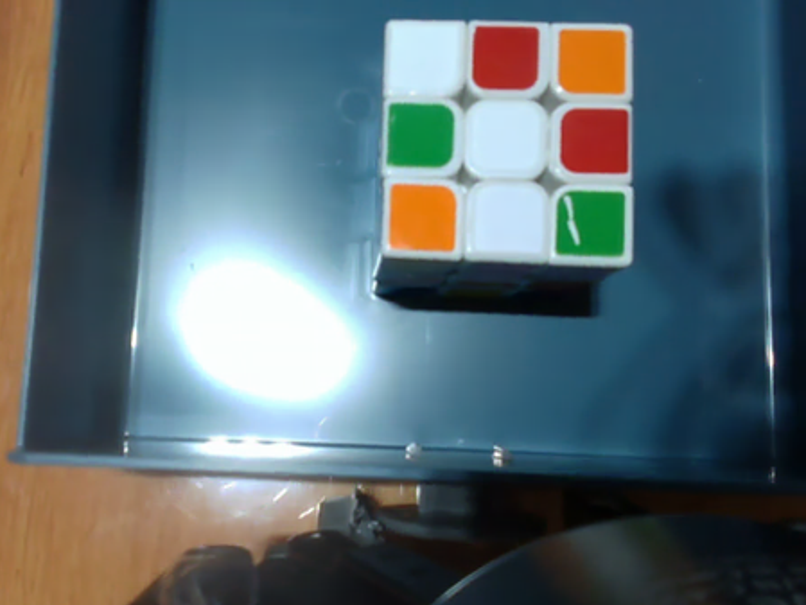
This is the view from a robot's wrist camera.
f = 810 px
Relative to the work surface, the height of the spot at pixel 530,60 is 0.061 m.
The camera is 0.231 m above the work surface.
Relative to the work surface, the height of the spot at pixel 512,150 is 0.060 m.
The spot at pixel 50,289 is 0.052 m above the work surface.
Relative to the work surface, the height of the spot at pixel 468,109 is 0.060 m.
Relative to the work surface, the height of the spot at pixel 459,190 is 0.060 m.
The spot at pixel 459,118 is 0.060 m above the work surface.
